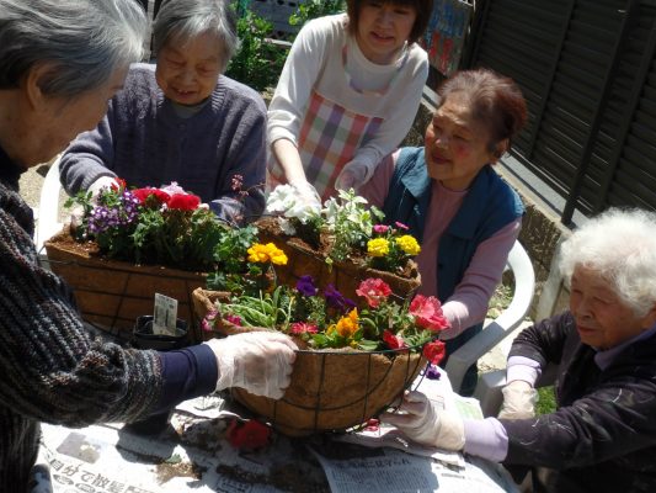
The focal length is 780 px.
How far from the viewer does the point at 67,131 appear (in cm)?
129

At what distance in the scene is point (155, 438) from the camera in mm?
1658

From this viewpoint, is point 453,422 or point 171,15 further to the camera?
point 171,15

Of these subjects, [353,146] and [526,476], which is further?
[353,146]

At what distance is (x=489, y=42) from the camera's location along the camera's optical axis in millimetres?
6897

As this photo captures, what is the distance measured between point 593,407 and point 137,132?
151cm

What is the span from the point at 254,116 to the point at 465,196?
721mm

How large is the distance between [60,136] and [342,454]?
2.92 ft

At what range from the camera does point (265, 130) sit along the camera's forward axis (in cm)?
250

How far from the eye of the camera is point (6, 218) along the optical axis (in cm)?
112

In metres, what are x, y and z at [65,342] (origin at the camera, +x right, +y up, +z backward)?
(-0.39, -0.14, -1.17)

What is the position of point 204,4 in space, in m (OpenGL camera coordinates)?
(-0.35, 0.68, -2.21)

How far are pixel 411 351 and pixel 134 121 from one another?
1262 millimetres

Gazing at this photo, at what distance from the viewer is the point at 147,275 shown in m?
1.78

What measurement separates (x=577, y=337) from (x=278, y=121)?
4.01ft

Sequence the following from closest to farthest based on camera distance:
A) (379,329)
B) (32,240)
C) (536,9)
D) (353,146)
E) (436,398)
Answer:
1. (32,240)
2. (379,329)
3. (436,398)
4. (353,146)
5. (536,9)

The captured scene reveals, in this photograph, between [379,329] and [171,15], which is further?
[171,15]

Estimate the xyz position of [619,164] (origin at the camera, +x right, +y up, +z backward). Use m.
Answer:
(1.68, 0.47, -4.54)

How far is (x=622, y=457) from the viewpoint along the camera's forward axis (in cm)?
196

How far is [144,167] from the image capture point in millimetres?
2418

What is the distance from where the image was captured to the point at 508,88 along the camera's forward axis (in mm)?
2438

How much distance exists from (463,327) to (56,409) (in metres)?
1.43

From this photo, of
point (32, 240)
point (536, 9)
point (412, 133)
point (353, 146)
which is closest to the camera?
point (32, 240)
